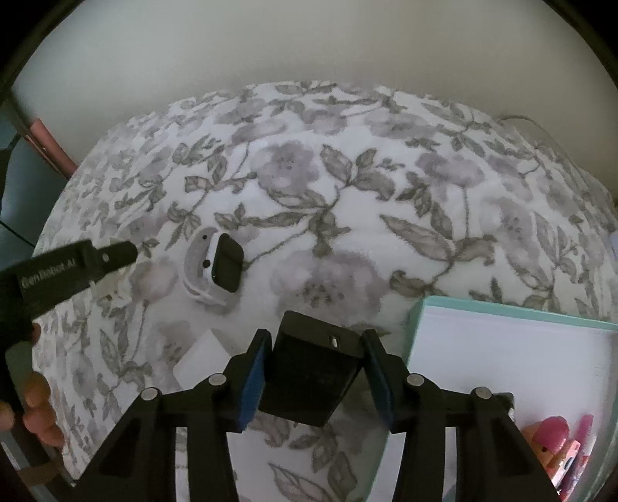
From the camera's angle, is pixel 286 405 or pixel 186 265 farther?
pixel 186 265

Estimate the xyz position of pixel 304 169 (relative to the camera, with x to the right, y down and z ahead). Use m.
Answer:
(-0.008, -0.091, 0.197)

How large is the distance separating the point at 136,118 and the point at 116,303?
1.706 ft

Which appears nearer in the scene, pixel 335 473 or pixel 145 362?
pixel 335 473

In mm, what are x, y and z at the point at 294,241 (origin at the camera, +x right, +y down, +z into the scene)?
(-14, -22, 171)

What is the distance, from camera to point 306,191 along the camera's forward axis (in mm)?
187

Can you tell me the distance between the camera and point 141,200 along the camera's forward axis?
22.7 cm

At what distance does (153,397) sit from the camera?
61 millimetres

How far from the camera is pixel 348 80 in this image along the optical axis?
26.1 cm

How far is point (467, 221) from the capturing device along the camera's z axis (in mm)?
157

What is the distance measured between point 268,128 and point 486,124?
0.276 m

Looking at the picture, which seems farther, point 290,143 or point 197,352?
point 290,143

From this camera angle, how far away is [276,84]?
0.918 feet

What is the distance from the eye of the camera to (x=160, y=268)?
0.183m

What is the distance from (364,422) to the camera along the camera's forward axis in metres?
0.122

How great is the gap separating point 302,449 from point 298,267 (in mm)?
124

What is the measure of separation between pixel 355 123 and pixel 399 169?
0.268 ft

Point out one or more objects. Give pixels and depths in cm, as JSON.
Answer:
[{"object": "white-strapped smartwatch", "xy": [219, 268], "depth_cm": 14.6}, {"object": "black box", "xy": [311, 372], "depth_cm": 10.0}, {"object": "mint-edged tray", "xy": [418, 313], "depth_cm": 11.4}, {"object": "white block", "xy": [203, 356], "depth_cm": 12.4}]
